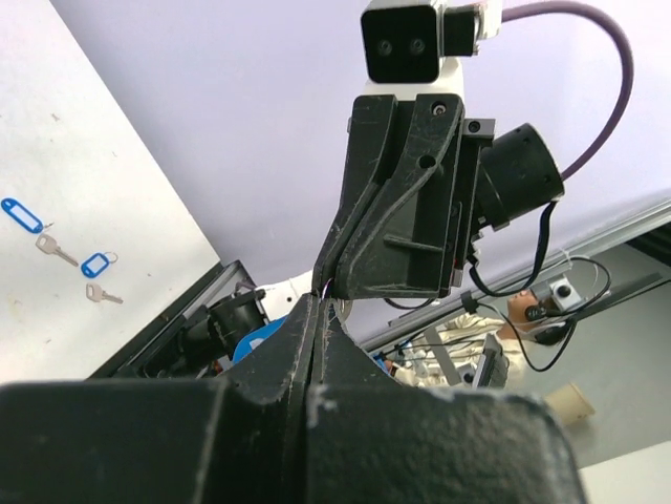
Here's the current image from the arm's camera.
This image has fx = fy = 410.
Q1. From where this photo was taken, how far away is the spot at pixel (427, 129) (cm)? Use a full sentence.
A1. The spot at pixel (427, 129) has a depth from the camera of 19.7 cm.

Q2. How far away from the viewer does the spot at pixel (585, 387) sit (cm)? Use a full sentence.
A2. The estimated depth of the spot at pixel (585, 387) from the camera is 288.4 cm.

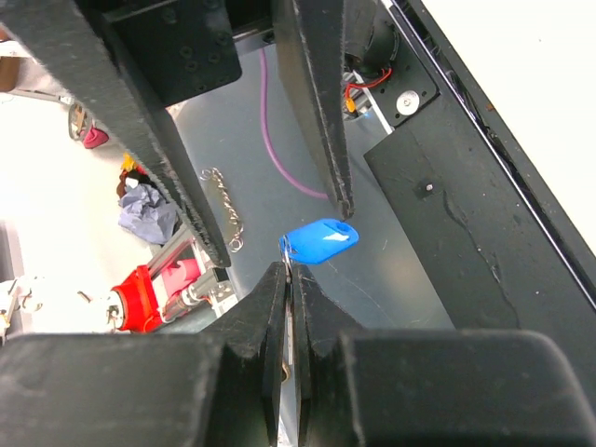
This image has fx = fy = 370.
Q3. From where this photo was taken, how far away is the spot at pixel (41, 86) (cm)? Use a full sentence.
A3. The spot at pixel (41, 86) has a depth from the camera of 117.3 cm.

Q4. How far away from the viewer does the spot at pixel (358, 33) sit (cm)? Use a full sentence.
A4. The estimated depth of the spot at pixel (358, 33) from the camera is 36.7 cm.

